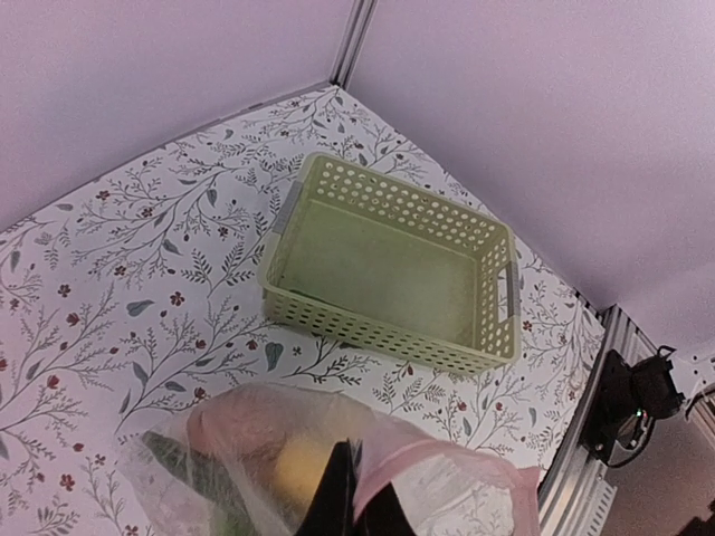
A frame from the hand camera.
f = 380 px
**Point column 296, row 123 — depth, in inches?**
24.1

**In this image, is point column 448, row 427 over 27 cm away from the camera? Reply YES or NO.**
YES

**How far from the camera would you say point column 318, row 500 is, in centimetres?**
6.5

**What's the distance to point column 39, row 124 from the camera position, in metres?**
0.326

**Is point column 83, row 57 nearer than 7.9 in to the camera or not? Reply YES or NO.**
NO

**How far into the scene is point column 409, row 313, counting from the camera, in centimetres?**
47.2

